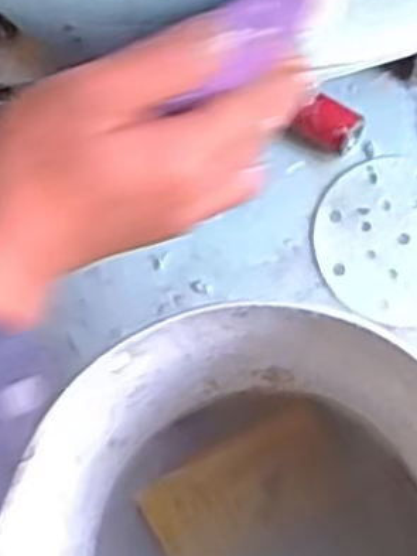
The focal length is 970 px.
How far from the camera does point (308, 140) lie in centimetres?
81.1

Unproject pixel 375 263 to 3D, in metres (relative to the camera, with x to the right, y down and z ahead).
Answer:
(0.136, -0.012, 0.787)

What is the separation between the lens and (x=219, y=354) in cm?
59.0

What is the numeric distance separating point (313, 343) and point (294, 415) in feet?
0.47

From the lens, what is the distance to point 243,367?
2.070ft

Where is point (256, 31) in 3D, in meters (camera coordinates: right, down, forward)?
(0.021, -0.107, 0.416)

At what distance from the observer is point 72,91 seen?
39.7 centimetres

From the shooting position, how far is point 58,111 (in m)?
0.40

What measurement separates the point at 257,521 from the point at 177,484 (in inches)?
2.39

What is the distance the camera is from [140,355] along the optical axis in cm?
54.8

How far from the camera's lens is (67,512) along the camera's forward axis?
0.60 meters

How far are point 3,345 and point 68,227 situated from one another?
55mm

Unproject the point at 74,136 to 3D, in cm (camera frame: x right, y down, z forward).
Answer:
(-5.4, -5.8, 39.8)

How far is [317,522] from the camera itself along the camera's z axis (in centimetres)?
67.3

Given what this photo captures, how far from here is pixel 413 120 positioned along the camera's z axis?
0.82 metres
